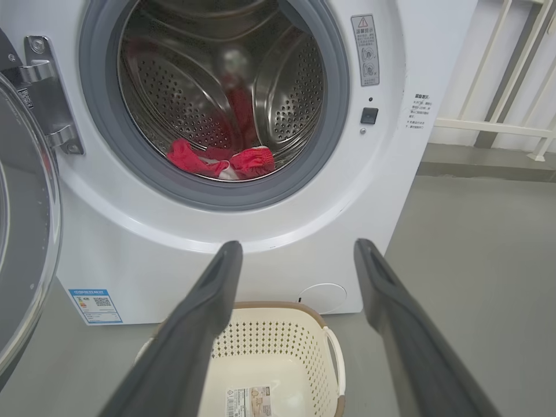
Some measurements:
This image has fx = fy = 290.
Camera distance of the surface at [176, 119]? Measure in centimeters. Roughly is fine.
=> The surface at [176, 119] sits about 67 cm away.
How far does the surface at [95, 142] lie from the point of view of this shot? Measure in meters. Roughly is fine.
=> About 0.36 m from the camera.
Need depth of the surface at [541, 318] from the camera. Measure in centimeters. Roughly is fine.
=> I'd say 62 cm.
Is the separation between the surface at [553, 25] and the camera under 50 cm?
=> nope
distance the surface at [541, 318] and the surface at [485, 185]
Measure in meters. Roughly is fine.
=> 0.67 m
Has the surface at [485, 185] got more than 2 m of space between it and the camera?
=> nope
